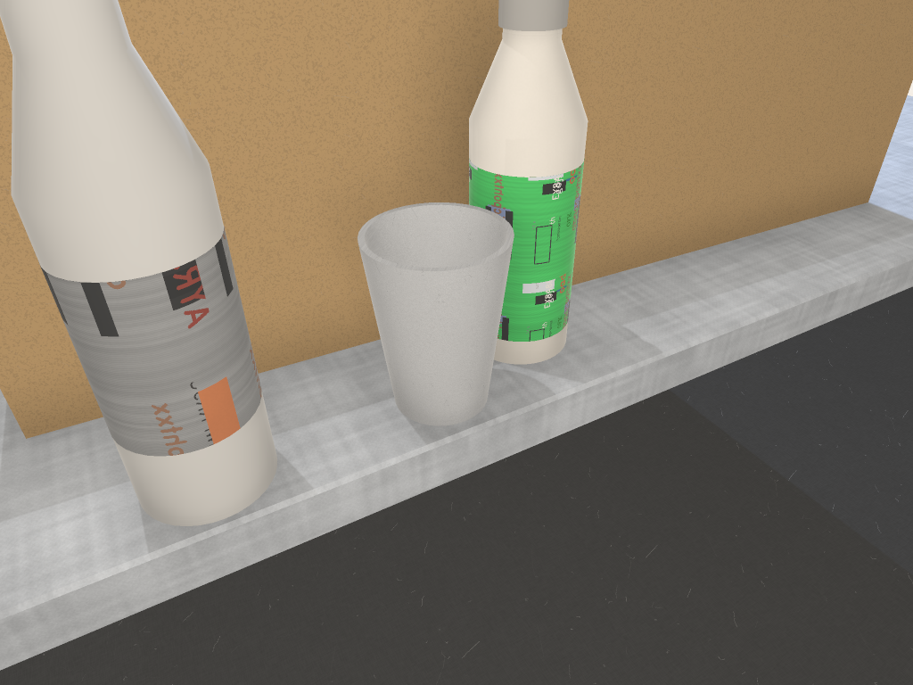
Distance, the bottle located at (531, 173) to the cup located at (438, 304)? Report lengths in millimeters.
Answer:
79 millimetres
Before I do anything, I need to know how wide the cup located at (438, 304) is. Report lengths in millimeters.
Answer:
56 millimetres
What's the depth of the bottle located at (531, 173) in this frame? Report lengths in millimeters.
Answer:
300 millimetres
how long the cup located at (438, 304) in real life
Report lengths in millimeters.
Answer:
104 millimetres
